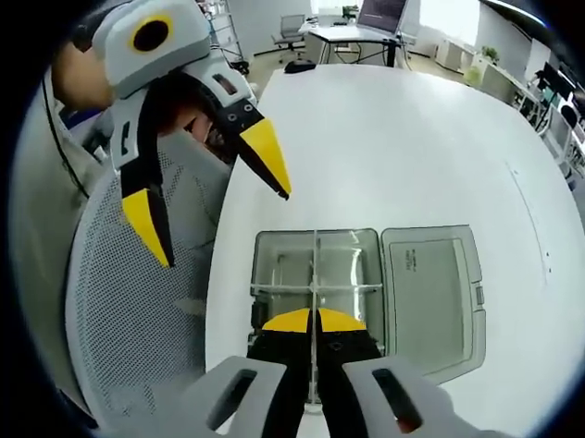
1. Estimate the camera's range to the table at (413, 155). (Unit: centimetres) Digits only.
26.0
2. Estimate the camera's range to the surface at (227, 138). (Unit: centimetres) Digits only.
11.1
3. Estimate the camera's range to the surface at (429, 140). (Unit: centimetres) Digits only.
27.2
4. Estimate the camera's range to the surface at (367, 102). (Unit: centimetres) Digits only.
35.0
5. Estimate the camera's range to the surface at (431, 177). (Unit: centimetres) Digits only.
23.6
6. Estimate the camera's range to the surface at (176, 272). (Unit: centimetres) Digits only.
23.2
